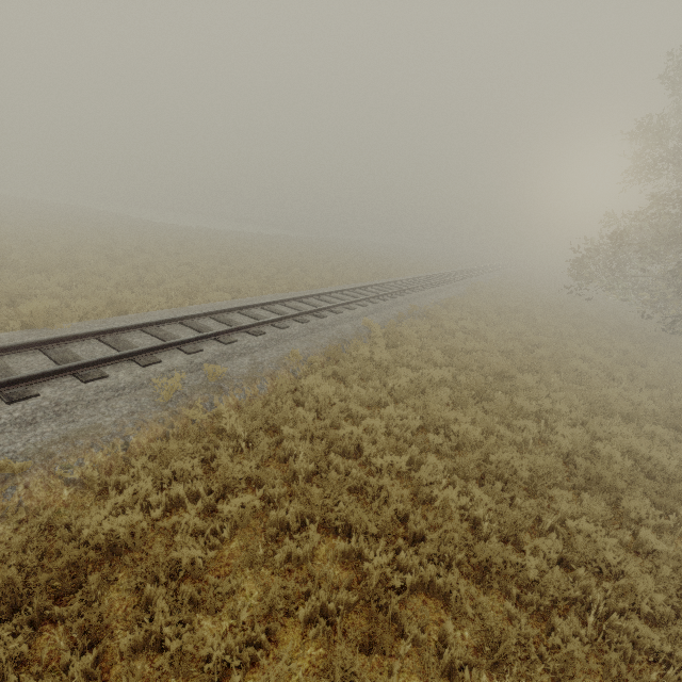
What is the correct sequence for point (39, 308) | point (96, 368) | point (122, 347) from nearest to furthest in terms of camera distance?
1. point (96, 368)
2. point (122, 347)
3. point (39, 308)

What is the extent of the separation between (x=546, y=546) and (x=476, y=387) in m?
4.91

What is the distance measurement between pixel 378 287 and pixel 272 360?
12667 millimetres

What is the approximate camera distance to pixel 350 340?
37.9 ft

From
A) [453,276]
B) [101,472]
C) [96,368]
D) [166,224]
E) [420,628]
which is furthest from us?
[166,224]

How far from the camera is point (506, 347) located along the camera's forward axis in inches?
539

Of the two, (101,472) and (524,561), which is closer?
(524,561)

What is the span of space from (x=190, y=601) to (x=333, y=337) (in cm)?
821

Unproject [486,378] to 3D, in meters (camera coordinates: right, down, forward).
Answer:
(4.55, 1.18, 10.67)

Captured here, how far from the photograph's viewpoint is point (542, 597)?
4395 millimetres

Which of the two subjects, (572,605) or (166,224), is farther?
(166,224)

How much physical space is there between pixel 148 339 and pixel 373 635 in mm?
7901

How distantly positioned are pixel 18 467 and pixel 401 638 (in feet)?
17.2

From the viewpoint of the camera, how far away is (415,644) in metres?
3.79

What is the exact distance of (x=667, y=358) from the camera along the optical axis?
16.0 meters

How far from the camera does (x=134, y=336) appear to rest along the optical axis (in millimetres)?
8695

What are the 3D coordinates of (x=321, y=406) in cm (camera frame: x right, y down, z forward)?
(-44, 147, 763)

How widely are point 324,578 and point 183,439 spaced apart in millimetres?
3322

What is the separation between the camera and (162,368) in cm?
740

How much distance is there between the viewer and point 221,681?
10.7ft

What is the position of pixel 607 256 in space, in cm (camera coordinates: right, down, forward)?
(1582, -502, 2020)

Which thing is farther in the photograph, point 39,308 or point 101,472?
point 39,308
